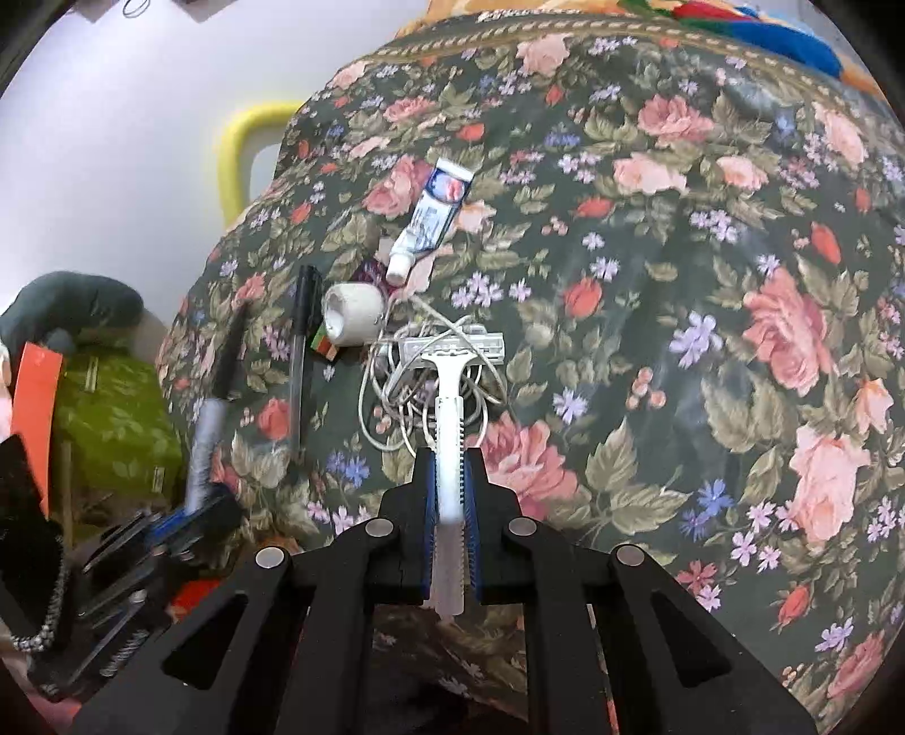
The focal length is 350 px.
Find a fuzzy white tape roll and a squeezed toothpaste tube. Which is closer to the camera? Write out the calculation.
Fuzzy white tape roll: pixel (353, 307), depth: about 18.9 cm
Squeezed toothpaste tube: pixel (444, 192), depth: about 21.8 cm
Depths: 18.9 < 21.8
Answer: fuzzy white tape roll
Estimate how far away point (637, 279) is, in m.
0.148
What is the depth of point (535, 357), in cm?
16.1
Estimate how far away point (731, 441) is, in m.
0.105
